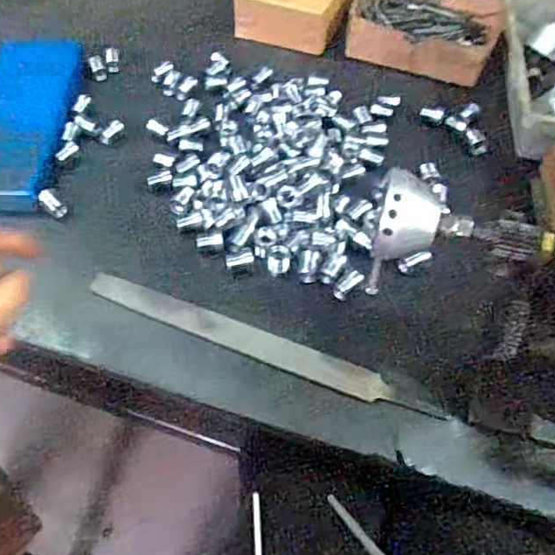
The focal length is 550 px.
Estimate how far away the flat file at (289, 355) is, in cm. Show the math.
Opposite edges: (90, 286), (443, 410)
Real span ≈ 30.3 cm
Span in the image = sqrt((443 - 90)^2 + (410 - 286)^2) = 374 px
Depth = focal length * real span / span in the image = 550 * 30.3 / 374 = 44.6 cm
